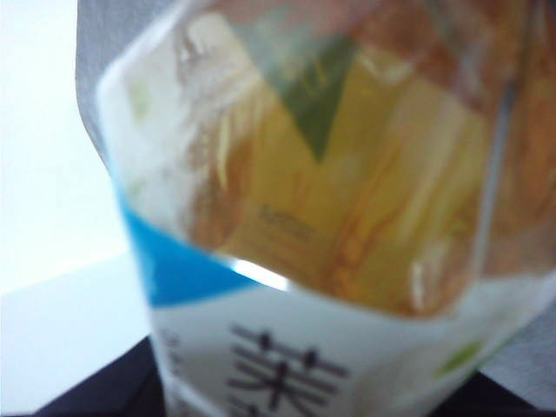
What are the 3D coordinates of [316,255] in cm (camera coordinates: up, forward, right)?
(-2.2, 18.7, 1.5)

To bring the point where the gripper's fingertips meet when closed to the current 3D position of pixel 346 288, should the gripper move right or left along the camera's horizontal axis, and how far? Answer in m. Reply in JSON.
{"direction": "right", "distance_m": 0.027}

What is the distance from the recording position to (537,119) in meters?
0.196

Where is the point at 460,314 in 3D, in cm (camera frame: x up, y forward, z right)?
(-5.4, 20.4, 9.0)

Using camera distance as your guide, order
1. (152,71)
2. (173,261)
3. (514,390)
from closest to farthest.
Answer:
1. (173,261)
2. (514,390)
3. (152,71)

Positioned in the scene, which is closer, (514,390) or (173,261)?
(173,261)

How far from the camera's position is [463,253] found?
0.218m

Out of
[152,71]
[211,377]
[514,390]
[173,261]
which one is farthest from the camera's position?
[152,71]

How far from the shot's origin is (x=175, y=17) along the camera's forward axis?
26.1 cm

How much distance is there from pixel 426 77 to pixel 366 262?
0.107 m

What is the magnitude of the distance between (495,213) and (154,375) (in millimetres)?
205

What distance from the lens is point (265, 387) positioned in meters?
0.060

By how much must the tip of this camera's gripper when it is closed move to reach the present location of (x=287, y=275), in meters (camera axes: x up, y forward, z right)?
(0.000, 0.053, 0.000)

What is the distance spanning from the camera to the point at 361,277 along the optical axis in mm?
188

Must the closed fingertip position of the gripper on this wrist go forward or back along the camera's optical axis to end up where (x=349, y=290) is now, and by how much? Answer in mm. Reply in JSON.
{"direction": "forward", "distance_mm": 57}

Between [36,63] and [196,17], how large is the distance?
0.441m

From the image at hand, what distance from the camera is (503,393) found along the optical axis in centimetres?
7.0

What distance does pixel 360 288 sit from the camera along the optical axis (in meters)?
0.184

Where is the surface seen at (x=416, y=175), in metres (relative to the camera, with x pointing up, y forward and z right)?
(0.019, 0.215, 0.072)

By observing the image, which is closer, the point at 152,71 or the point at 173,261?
the point at 173,261

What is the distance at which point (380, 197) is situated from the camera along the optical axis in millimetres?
209

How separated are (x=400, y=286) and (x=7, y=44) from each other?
59.0cm

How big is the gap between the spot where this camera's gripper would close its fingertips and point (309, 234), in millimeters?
75

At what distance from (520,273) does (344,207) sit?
0.099m

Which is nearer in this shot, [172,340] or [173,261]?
[172,340]

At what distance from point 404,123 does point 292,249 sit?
0.094 m

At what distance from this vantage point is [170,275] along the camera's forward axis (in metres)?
0.174
